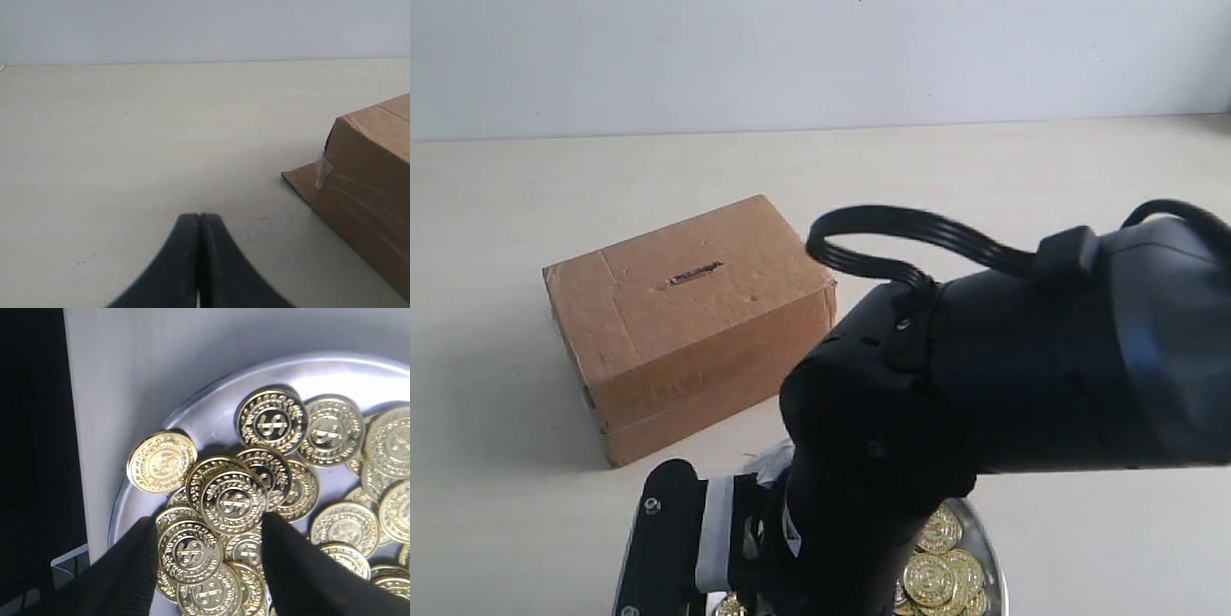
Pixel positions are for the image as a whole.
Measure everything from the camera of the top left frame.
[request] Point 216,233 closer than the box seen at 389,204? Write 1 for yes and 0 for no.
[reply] 1
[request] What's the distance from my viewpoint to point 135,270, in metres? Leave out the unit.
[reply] 0.311
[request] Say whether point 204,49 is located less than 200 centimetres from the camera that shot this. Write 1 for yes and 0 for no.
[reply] 1
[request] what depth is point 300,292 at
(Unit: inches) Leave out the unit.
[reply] 11.5
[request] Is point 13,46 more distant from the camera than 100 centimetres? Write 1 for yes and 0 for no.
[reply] 0
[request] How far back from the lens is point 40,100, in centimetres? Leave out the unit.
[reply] 55.2
